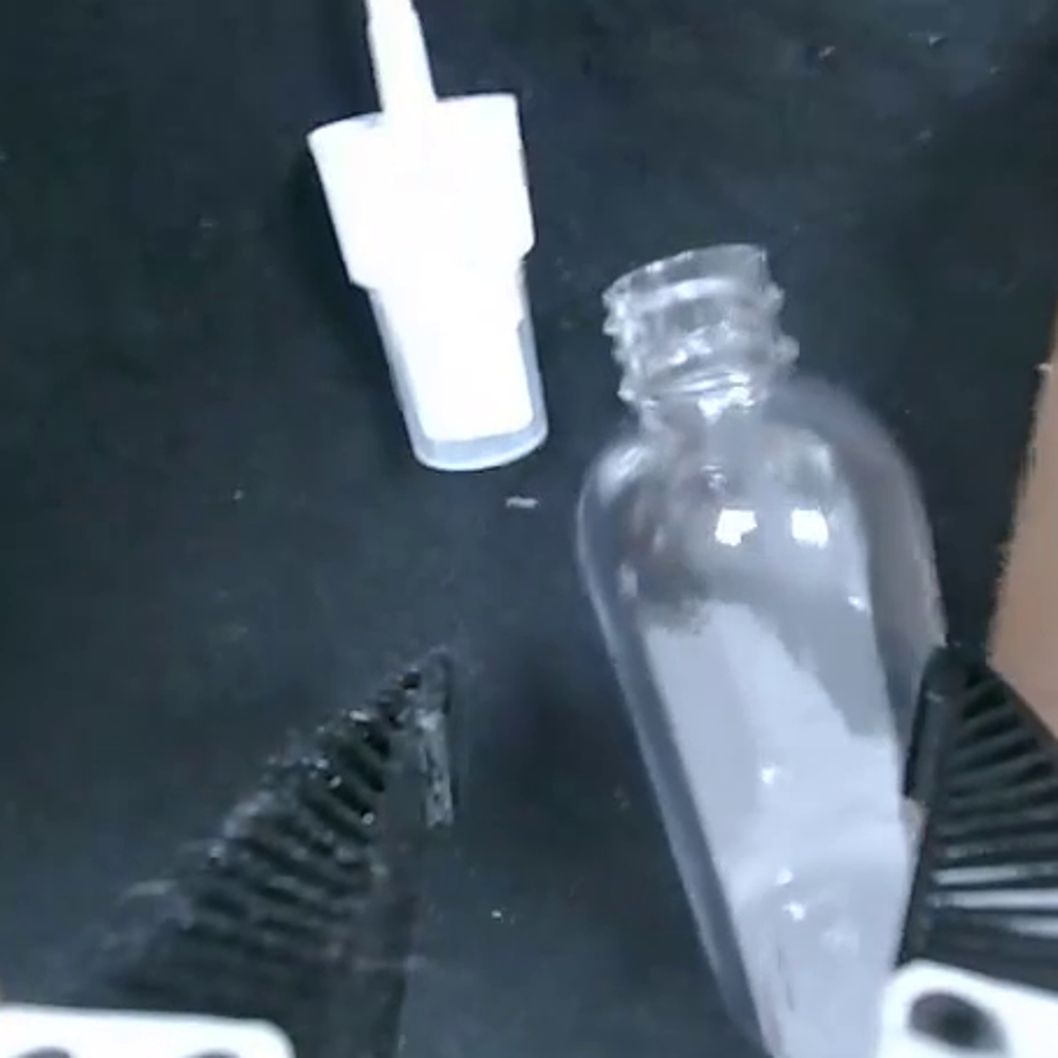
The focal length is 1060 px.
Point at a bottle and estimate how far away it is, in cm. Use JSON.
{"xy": [753, 541], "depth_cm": 12.0}
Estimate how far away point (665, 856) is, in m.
0.177
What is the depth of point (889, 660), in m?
0.128
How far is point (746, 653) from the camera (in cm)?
12.5
